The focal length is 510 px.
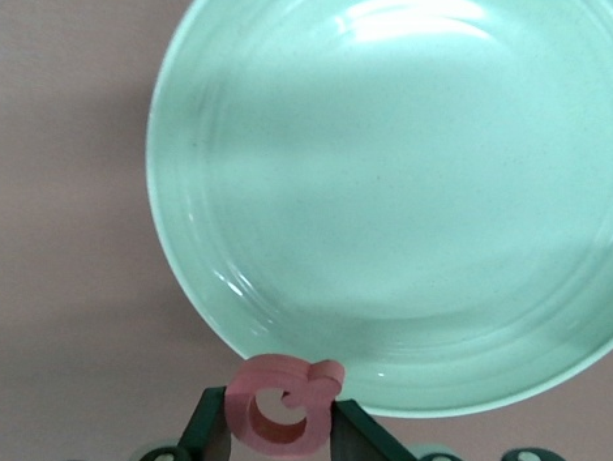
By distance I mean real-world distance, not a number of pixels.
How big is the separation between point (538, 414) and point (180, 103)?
0.214m

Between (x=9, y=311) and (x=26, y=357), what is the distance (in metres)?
0.027

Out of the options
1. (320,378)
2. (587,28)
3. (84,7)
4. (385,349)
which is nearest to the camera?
(320,378)

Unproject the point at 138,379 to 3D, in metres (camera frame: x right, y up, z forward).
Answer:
(-0.086, -0.076, 0.260)

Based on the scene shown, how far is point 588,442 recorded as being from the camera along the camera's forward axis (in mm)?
240

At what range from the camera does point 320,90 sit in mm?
195

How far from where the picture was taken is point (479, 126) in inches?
7.59

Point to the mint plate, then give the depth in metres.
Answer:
(432, 165), 0.200 metres

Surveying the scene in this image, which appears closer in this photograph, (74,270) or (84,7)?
(84,7)

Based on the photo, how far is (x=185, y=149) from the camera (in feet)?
0.648

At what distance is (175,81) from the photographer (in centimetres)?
18.3

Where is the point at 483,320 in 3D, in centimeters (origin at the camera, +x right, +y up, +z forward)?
(7.7, -3.9, 21.8)

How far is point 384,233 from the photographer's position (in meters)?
0.212

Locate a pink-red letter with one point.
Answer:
(282, 405)

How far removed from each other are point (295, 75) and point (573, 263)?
0.445 feet

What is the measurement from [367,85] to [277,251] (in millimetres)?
79

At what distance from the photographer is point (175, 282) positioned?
0.236 m

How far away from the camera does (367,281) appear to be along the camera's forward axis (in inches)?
8.65

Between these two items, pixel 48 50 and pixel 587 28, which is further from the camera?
pixel 48 50
